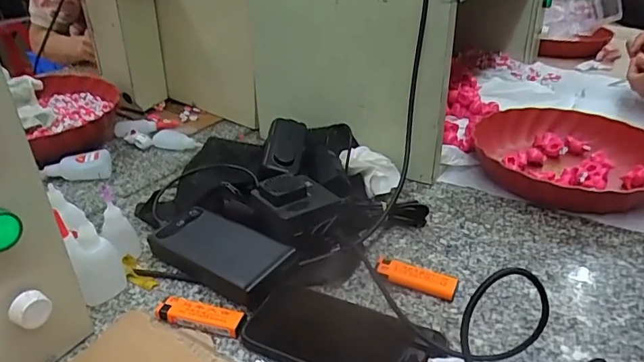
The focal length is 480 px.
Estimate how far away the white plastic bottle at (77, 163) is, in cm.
67.2
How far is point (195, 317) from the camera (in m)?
0.43
